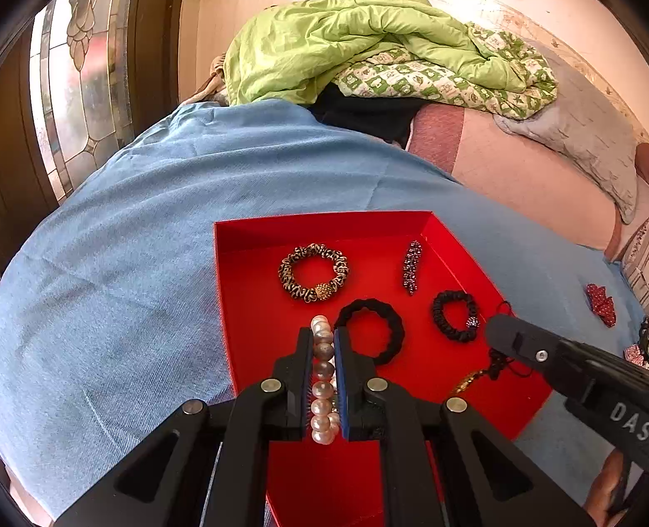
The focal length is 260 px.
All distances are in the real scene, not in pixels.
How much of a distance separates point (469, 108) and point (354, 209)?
42.7 centimetres

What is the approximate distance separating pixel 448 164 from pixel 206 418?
0.594 meters

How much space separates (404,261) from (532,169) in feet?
1.666

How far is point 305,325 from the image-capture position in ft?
0.600

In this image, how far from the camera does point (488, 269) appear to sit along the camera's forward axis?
28.0 centimetres

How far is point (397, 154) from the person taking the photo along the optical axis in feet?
1.481

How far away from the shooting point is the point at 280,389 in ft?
0.251

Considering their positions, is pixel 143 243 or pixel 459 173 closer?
pixel 143 243

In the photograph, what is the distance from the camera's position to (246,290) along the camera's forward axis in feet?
0.633

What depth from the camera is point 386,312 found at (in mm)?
196

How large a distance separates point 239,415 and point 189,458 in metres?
0.021

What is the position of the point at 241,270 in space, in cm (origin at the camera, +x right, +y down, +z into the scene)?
(-6.9, 0.6, 20.5)

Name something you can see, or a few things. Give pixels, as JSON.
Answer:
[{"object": "red tray", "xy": [226, 282]}, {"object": "pearl bracelet", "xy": [322, 382]}]

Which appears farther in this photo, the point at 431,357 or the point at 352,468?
the point at 431,357

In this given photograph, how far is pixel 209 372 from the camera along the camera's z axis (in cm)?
14.5

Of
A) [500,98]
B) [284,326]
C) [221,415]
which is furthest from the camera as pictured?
[500,98]

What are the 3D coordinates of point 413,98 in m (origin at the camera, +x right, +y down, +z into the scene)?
(0.199, -0.372, 0.464)

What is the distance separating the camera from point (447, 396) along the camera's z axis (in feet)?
0.519
